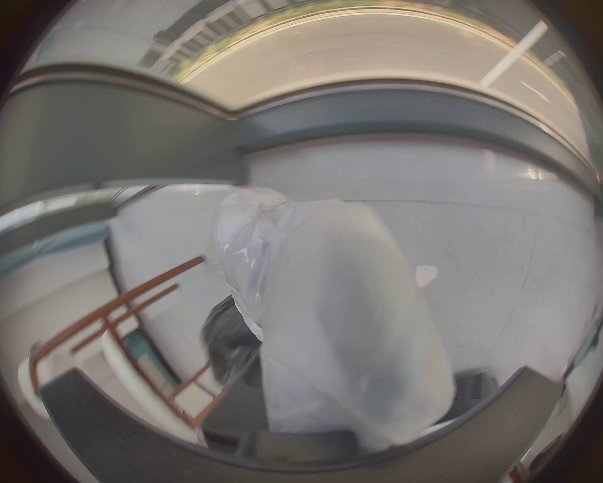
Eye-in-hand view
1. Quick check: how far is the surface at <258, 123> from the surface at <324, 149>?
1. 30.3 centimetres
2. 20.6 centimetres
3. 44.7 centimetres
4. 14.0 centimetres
4.
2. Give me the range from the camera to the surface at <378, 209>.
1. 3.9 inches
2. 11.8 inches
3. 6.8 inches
2.
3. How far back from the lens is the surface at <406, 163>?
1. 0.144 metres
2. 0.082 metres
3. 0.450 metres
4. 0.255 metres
4.
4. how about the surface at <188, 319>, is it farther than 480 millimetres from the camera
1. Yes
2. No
1.
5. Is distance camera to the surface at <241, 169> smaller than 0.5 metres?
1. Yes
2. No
1.
